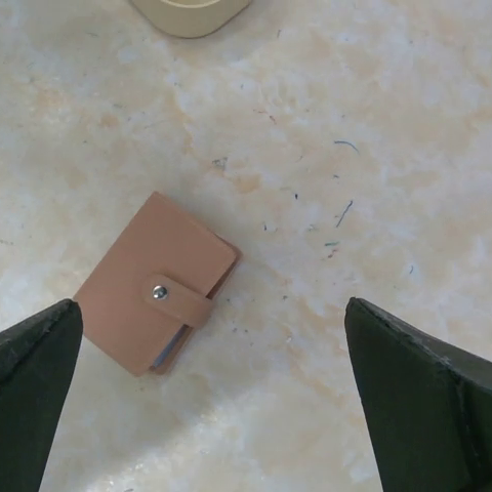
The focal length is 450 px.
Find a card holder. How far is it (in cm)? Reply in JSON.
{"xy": [153, 284], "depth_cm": 28.6}
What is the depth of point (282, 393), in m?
0.313
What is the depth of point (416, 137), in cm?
35.0
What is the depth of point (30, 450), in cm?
10.9
